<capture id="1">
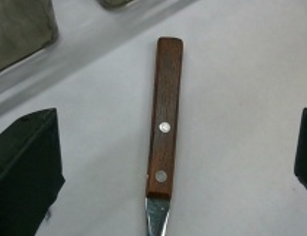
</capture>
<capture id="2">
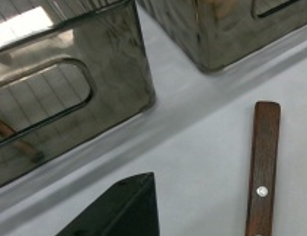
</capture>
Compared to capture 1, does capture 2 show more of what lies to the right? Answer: no
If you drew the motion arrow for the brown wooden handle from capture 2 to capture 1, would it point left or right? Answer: left
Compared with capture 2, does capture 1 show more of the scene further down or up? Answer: down
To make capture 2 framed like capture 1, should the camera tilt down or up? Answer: down
